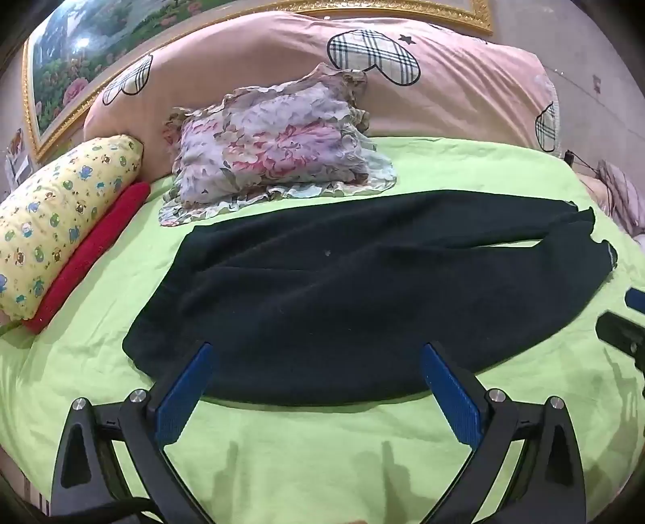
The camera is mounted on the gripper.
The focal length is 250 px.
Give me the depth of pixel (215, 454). 5.0 in
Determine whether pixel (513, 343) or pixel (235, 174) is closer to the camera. pixel (513, 343)
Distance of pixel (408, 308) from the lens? 7.6 in
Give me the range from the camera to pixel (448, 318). 7.0 in
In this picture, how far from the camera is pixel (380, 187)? 15.8 in
